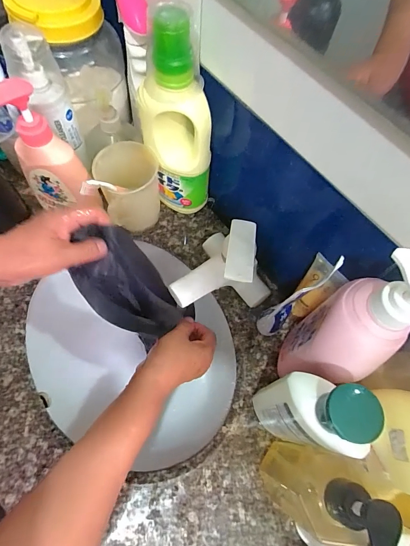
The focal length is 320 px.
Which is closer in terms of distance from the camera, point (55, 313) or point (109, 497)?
point (109, 497)

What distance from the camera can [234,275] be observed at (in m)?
0.370

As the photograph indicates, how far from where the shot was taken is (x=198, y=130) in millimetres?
403

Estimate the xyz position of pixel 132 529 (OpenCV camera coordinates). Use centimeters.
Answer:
(-8.3, 29.2, 36.1)

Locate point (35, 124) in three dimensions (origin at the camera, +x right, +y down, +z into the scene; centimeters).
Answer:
(-19.7, -17.3, 37.0)

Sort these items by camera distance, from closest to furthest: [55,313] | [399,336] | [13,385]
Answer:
[399,336]
[13,385]
[55,313]

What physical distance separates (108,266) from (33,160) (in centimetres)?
16.6

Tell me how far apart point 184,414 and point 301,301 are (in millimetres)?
261

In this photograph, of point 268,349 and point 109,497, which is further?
point 268,349

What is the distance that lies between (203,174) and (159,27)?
0.188m

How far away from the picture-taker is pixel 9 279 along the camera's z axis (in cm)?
30.8

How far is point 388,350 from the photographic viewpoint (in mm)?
265

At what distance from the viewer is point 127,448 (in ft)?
0.984

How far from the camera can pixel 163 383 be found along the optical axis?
349 mm

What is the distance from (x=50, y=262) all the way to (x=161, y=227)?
24.4 cm

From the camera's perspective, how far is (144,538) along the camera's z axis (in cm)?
35.9

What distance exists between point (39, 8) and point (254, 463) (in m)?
0.625

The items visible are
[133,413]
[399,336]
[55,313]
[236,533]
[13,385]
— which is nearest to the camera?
[399,336]

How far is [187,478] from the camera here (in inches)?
15.15

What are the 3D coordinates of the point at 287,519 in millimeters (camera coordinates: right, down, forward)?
(97, 290, 372)

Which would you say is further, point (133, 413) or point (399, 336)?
point (133, 413)

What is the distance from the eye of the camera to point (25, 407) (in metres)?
0.406

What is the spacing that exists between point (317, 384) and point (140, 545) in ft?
0.927
